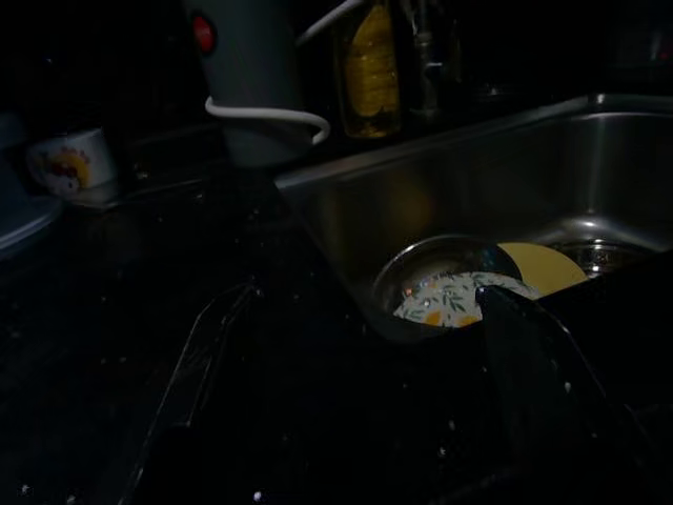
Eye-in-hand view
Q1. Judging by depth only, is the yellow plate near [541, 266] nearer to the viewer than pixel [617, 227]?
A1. Yep

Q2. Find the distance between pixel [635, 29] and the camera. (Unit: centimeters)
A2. 69 centimeters

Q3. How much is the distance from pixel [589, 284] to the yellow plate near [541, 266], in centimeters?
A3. 32 centimeters

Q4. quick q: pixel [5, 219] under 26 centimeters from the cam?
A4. Nope

